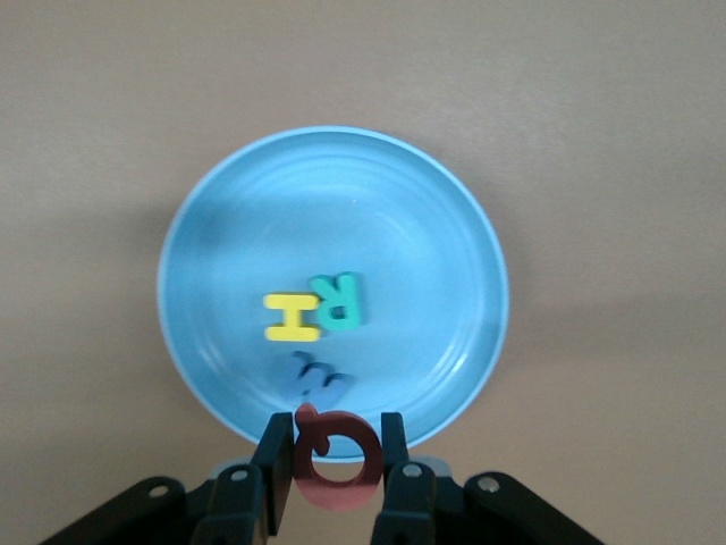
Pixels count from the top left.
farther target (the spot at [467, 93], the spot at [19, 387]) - The spot at [19, 387]
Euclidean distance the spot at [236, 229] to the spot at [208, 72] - 90 mm
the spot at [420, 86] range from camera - 246 mm
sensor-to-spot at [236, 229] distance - 258 mm
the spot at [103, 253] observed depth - 271 mm
